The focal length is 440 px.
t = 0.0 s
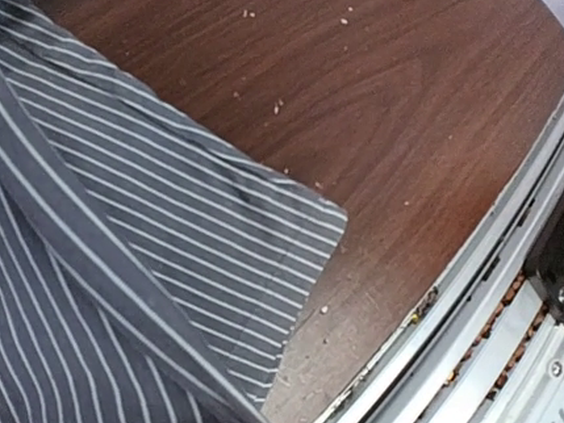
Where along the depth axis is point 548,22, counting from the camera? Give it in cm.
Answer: 32 cm
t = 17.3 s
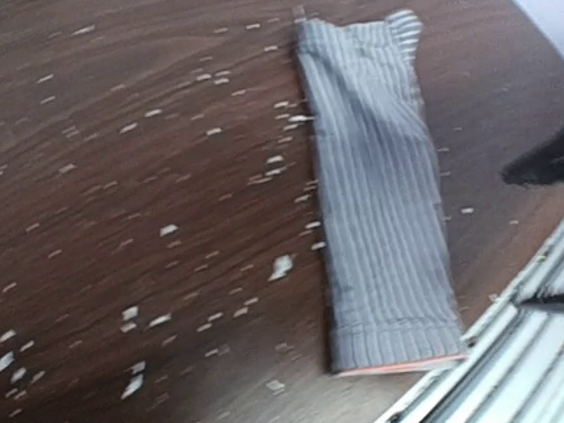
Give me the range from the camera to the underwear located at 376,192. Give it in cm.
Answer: 29 cm
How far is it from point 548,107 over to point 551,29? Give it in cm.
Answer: 23 cm
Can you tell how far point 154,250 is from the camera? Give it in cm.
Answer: 23 cm
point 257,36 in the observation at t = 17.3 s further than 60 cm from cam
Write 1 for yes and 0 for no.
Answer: 0
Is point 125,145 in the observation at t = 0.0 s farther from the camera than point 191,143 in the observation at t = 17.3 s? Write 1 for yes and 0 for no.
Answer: 0
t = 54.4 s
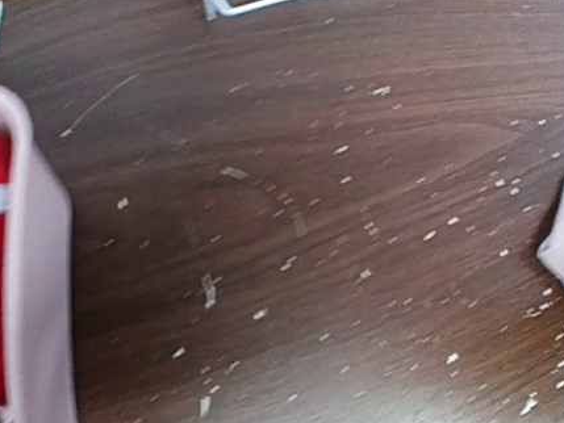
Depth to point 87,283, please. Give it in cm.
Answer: 21 cm
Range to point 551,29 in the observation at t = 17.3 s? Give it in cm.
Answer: 56 cm
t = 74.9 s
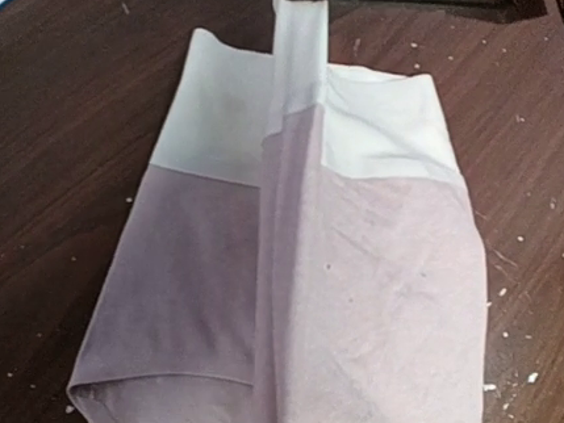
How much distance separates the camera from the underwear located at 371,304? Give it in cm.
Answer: 19 cm
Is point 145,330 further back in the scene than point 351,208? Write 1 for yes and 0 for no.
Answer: 0
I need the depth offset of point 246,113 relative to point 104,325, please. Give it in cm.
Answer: 4 cm
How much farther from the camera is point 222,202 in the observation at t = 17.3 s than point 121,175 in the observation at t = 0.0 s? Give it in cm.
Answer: 8 cm
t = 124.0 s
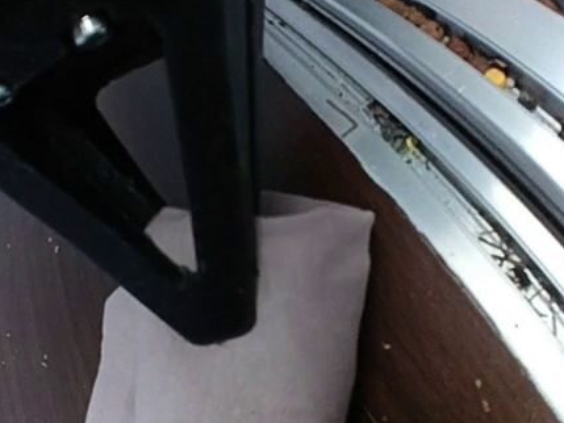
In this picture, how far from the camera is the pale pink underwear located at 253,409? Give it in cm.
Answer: 8 cm
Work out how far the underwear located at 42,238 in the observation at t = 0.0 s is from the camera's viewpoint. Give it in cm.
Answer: 16 cm
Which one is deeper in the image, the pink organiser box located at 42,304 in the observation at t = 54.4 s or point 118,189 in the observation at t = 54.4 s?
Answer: Point 118,189 in the observation at t = 54.4 s
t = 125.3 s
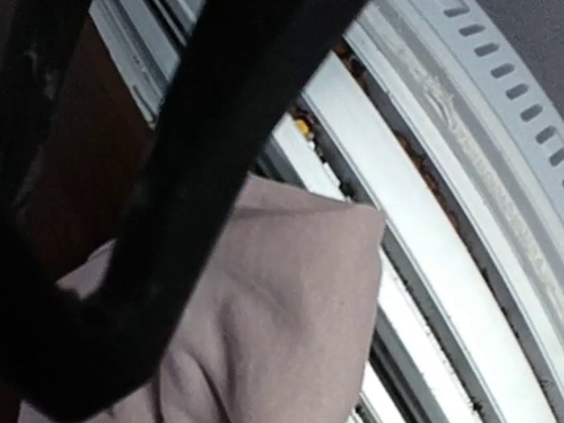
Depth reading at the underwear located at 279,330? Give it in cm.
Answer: 8 cm
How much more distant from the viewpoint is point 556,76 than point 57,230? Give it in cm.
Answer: 7 cm
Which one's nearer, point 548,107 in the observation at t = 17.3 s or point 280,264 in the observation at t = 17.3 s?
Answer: Point 280,264 in the observation at t = 17.3 s
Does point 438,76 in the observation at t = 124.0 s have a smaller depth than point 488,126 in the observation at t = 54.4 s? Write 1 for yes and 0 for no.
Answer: 1
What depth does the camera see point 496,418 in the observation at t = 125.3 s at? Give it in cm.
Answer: 13 cm
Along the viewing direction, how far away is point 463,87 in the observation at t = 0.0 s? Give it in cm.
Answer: 26 cm
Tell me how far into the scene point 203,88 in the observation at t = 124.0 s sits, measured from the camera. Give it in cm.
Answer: 6 cm
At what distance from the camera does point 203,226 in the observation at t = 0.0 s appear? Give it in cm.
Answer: 18 cm
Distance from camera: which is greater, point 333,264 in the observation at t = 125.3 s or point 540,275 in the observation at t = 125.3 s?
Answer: Point 540,275 in the observation at t = 125.3 s
